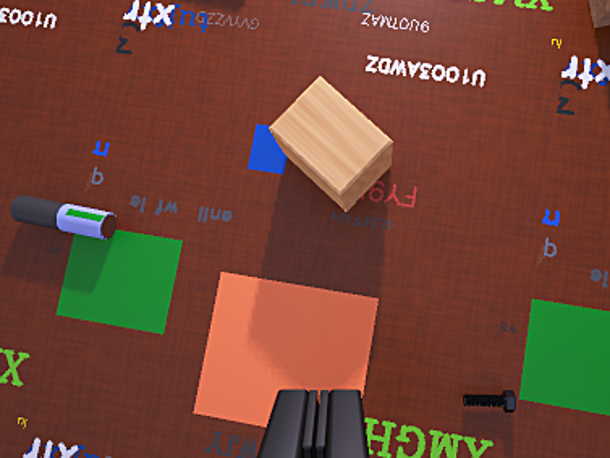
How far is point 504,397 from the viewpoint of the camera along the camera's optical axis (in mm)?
218

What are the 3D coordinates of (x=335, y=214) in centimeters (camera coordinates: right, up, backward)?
(1.7, 0.7, -25.1)

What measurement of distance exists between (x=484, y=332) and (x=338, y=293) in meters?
0.076

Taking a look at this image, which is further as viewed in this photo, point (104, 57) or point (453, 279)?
point (104, 57)

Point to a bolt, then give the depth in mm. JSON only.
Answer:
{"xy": [492, 400], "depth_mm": 218}

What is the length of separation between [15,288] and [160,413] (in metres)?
0.104

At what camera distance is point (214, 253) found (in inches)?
10.16

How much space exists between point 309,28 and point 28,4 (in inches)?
6.44

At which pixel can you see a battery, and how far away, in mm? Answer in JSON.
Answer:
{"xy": [63, 217], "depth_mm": 258}

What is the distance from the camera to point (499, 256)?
0.234m

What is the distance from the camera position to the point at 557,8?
24.9cm

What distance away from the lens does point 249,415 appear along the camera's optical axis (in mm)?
242

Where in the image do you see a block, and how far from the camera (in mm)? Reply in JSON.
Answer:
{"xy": [334, 143], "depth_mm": 215}

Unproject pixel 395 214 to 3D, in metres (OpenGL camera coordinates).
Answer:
(0.048, 0.007, -0.246)

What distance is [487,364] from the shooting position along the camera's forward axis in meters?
0.227

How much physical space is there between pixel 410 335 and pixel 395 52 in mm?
151

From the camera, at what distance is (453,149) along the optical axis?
0.808ft

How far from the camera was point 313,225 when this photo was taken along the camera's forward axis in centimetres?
25.2
